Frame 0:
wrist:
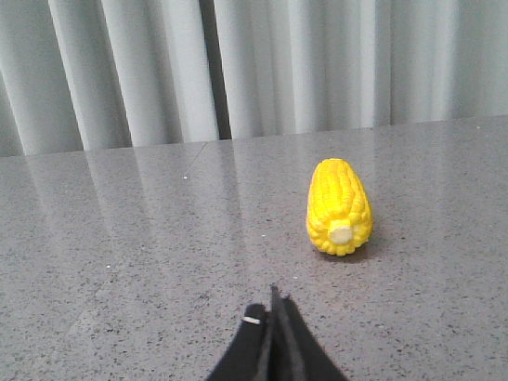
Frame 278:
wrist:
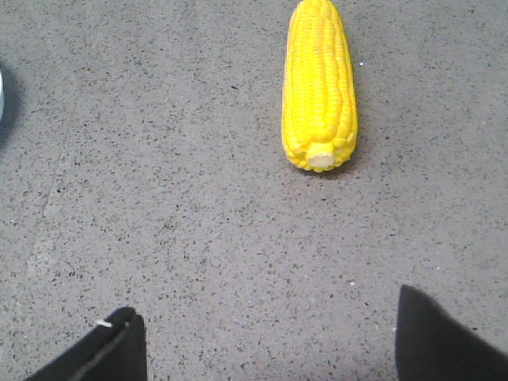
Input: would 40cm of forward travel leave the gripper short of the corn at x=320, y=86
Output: no
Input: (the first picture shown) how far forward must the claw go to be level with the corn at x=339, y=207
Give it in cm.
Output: 21.8cm
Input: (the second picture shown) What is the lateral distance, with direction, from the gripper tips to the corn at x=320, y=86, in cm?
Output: right by 3.2cm
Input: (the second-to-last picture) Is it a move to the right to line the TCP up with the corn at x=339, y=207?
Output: yes
